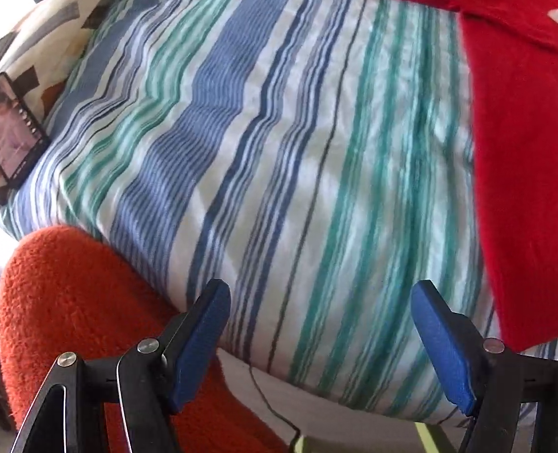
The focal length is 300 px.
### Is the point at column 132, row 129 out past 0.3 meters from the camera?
nope

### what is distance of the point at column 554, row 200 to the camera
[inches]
5.6 inches

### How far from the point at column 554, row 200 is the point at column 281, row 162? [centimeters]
18.9 centimeters

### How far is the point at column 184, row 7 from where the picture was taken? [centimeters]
26.5 centimeters

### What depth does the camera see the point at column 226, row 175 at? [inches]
7.7 inches

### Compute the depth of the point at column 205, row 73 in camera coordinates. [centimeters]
23.0 centimeters

